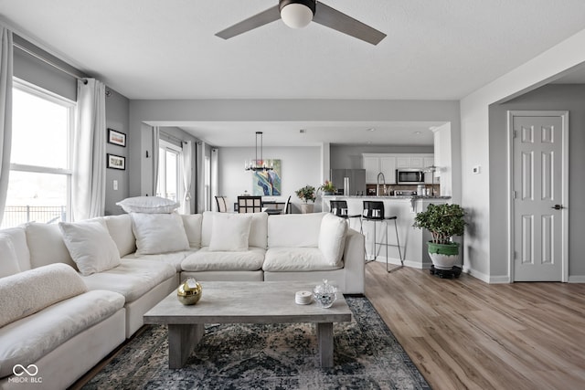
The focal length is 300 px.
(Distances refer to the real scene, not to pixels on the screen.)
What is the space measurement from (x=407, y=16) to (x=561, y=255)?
355cm

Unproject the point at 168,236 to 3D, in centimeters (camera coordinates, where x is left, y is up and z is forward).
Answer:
(139, -46, 335)

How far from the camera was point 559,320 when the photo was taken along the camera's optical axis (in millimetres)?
2629

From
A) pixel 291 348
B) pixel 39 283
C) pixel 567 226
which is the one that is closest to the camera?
pixel 39 283

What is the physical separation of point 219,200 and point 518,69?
6.12m

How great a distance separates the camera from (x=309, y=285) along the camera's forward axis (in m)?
2.32

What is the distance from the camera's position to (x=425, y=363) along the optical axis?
194 cm

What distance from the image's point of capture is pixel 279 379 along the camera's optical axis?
1.76 metres

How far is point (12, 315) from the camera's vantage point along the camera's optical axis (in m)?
1.54

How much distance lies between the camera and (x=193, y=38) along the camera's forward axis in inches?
104

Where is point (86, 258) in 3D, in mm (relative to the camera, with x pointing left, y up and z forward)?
(1690, -525, 2455)

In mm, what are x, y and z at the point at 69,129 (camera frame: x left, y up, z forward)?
(2479, 733, 3334)

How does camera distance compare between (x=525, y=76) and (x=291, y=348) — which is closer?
(x=291, y=348)

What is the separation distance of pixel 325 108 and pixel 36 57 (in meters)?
3.23

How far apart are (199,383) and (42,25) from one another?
9.81 ft

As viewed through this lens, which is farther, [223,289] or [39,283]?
[223,289]

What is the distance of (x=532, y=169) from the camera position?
374 centimetres

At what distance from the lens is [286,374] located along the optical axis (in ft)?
5.92

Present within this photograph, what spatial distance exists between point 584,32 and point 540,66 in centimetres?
47

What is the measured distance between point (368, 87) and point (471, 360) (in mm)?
3100

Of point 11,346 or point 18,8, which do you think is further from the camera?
point 18,8

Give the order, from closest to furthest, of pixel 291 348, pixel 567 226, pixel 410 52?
pixel 291 348, pixel 410 52, pixel 567 226

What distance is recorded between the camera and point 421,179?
8445 millimetres
